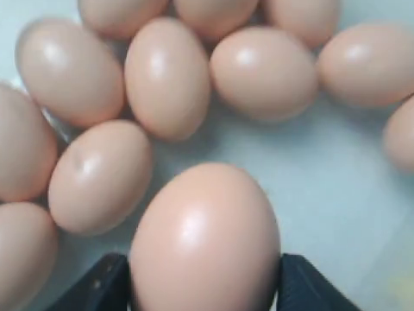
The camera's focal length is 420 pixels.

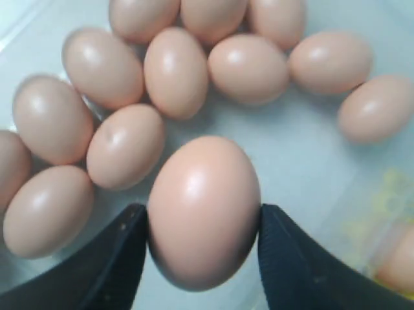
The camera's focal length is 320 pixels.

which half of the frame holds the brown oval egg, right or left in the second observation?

Left.

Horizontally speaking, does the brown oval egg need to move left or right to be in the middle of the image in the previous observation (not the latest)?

Right.

